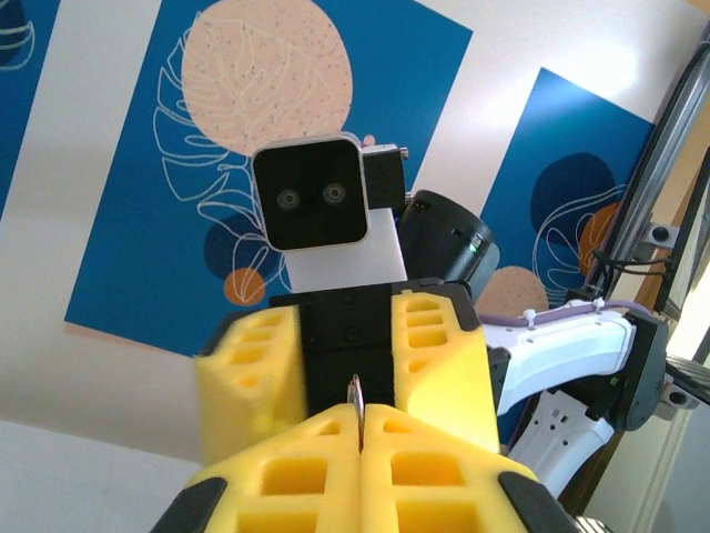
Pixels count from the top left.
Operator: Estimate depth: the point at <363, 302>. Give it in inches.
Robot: Maybe 6.8 inches.
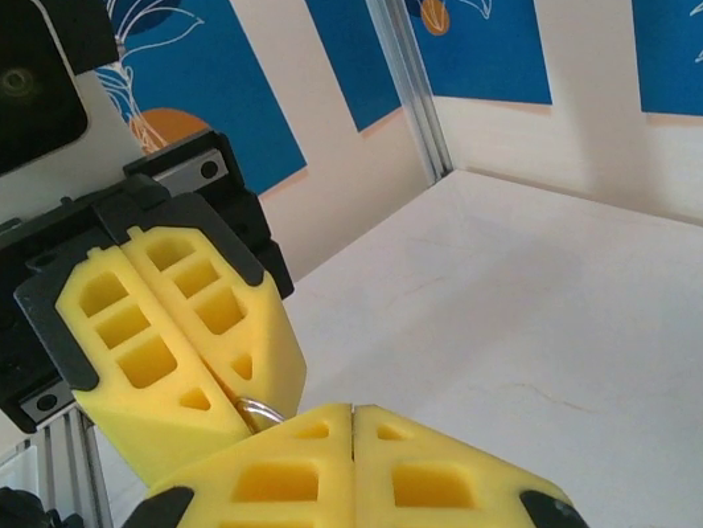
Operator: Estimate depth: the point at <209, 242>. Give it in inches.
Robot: Maybe 5.3 inches.
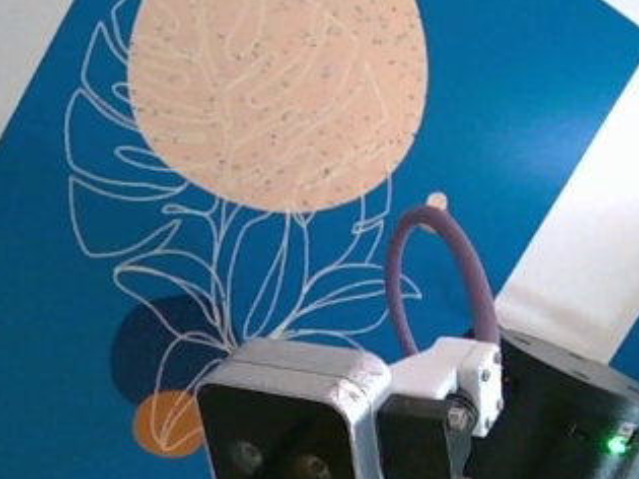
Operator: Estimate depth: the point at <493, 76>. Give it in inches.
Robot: Maybe 26.4 inches.
